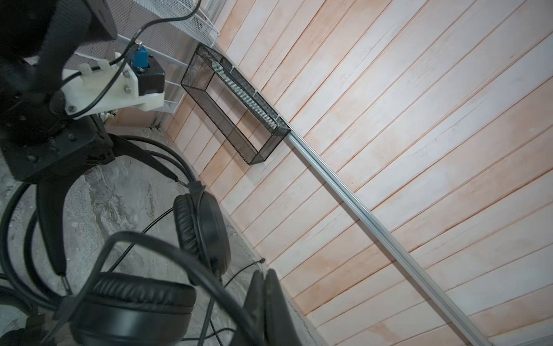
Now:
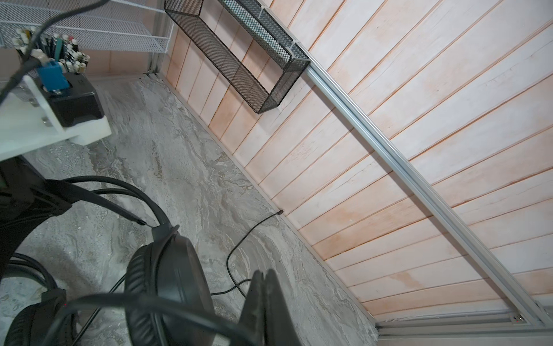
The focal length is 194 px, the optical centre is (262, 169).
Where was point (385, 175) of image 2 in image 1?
[354, 223]
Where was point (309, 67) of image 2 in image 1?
[290, 133]
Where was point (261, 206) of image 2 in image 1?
[244, 252]
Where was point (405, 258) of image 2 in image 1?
[379, 307]
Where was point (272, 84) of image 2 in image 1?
[260, 144]
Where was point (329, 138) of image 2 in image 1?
[306, 190]
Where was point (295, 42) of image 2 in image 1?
[279, 116]
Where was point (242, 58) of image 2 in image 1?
[236, 122]
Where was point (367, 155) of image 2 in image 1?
[338, 205]
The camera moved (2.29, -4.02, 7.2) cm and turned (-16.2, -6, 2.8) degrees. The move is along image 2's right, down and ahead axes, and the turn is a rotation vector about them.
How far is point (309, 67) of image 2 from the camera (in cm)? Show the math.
Same point in image 1: (290, 133)
Lens distortion: small, but non-square pixels can throw off triangulation
Depth by eye ≈ 45.3 cm
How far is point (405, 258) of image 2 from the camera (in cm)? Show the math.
Same point in image 1: (379, 307)
Lens distortion: small, but non-square pixels can throw off triangulation
Depth by eye ≈ 55.5 cm
